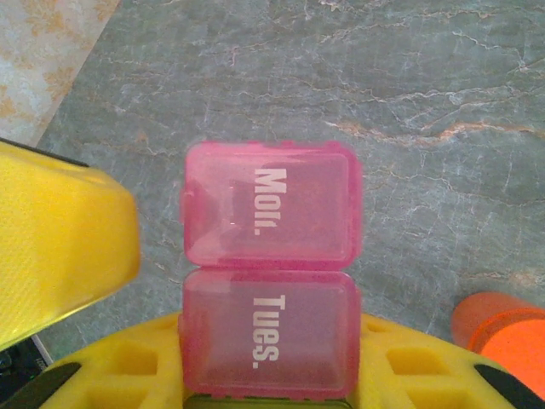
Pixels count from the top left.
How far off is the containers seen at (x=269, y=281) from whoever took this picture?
Around 7.2 cm.
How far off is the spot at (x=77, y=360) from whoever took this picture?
Around 6.4 cm.
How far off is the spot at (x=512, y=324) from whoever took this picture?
Around 13.0 cm.
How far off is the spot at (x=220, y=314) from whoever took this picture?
Around 7.2 cm.
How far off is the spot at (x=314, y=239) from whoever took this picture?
Around 7.2 cm.
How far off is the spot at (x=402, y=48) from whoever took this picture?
Around 27.8 cm.
